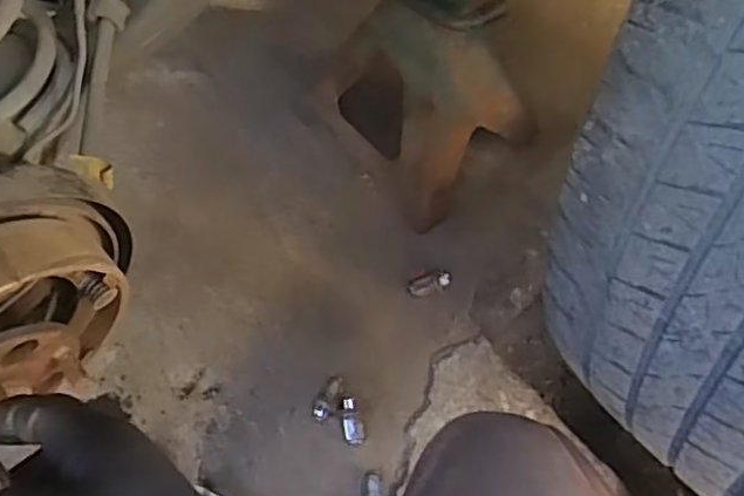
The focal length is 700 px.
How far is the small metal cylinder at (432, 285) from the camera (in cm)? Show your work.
Edge pixels: (406, 289), (452, 277)
Real size ≈ 5.6 cm
Size in pixels = √((452 − 406)² + (289 − 277)²) = 48 px
Distance = focal length × real size / size in pixels = 700 × 5.6 / 48 = 81.7 cm
